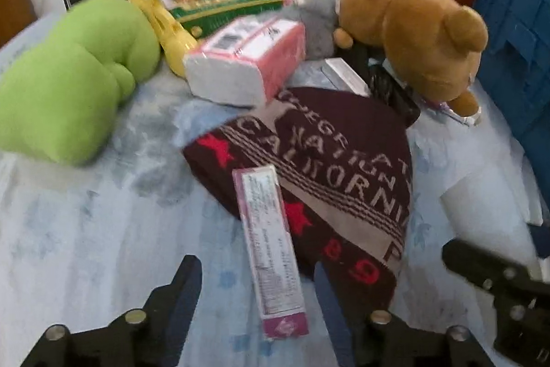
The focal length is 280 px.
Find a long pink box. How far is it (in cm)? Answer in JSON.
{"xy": [270, 250], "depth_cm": 16.6}
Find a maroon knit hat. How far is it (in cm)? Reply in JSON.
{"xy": [329, 175], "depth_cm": 19.0}
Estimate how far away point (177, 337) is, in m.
0.076
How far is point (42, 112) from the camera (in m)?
0.157
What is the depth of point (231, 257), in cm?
18.9
